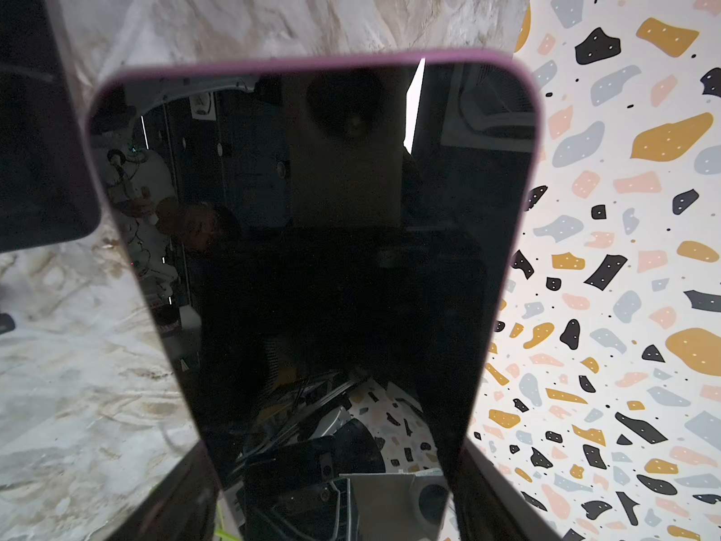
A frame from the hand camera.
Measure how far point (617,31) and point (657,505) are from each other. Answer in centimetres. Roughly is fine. About 64 centimetres, straight-line.
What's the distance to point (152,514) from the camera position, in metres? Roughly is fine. I'd say 0.06 metres.
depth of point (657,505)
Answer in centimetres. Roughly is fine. Its depth is about 50 centimetres.
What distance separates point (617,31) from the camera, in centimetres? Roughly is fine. I'd say 37 centimetres.
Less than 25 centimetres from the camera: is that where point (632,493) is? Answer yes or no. no
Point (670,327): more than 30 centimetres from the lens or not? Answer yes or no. yes
